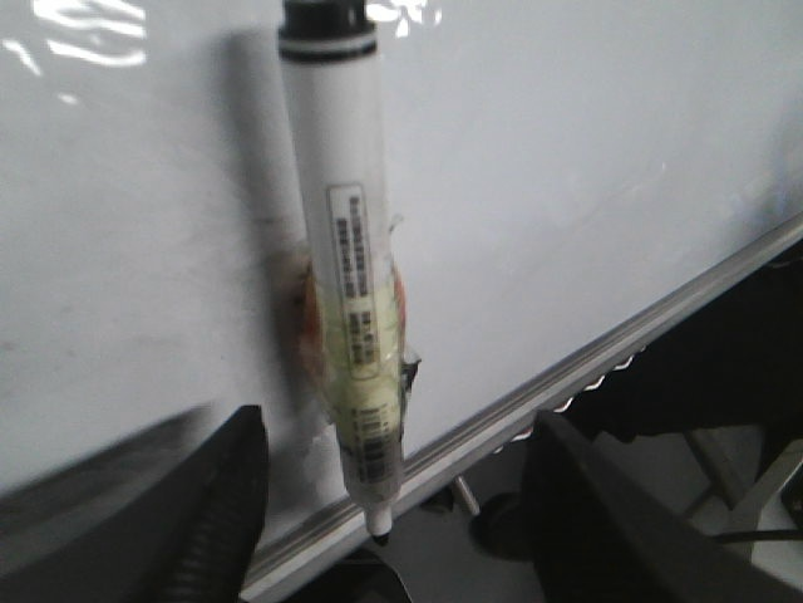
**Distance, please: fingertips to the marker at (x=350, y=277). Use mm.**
35 mm

